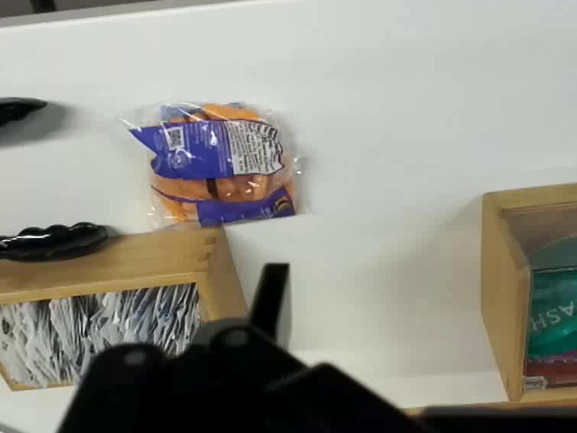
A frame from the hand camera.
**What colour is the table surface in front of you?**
The table surface is white.

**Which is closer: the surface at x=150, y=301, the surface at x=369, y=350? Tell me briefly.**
the surface at x=150, y=301

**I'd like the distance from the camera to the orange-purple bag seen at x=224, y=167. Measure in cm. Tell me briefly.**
Around 36.2 cm.

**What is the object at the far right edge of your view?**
A wooden box with a clear front

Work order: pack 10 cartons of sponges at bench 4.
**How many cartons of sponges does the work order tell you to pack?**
The work order says to pack 10 cartons of sponges.

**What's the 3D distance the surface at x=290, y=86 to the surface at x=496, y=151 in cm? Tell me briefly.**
That's roughly 14.5 cm.

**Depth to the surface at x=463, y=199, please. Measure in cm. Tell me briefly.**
Somewhere near 39.1 cm.

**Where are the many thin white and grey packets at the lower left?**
Inside a wooden box

